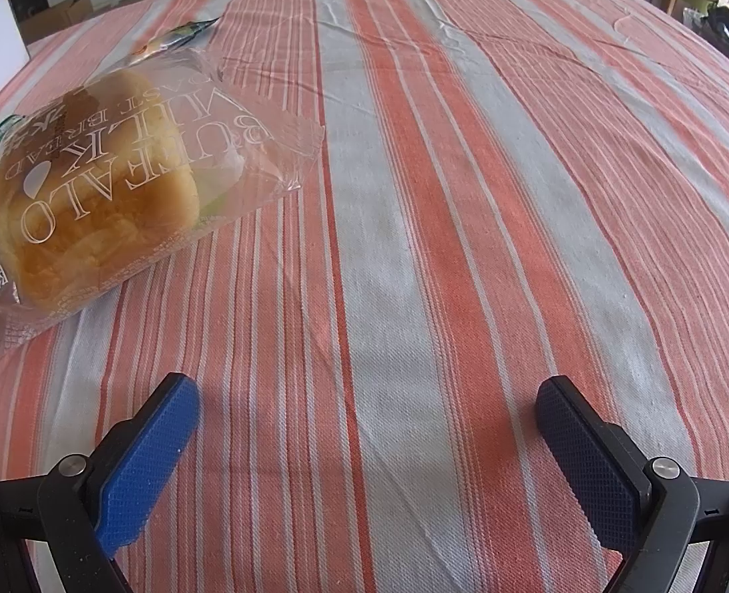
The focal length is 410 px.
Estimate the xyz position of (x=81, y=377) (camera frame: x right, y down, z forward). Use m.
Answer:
(-0.097, 0.030, 0.116)

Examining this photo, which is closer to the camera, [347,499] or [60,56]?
[347,499]

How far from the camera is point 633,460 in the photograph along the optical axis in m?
0.067

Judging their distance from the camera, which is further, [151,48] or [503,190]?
[151,48]

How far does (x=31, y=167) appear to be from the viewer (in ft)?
0.297

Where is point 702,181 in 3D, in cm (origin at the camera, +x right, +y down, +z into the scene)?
(19.1, -5.9, 16.6)

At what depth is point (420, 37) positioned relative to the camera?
0.787 feet

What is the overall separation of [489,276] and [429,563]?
9.3 centimetres

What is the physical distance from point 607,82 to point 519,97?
0.088 meters

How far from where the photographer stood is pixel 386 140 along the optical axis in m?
0.176

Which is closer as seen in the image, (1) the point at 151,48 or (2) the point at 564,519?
(2) the point at 564,519

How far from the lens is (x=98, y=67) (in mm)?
248

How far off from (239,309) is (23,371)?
3.67 inches

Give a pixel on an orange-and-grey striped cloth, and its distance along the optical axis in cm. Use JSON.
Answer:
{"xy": [501, 153], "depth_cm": 17.1}

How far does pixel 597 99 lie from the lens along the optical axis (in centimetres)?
20.3

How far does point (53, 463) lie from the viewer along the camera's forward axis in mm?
99

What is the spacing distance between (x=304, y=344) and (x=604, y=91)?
241 millimetres

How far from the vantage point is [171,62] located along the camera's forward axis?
118mm
